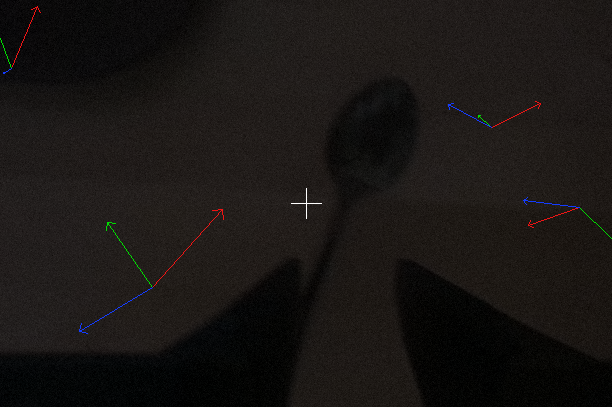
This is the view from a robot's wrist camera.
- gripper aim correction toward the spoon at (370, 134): 1 inch to the right, then 1 inch up
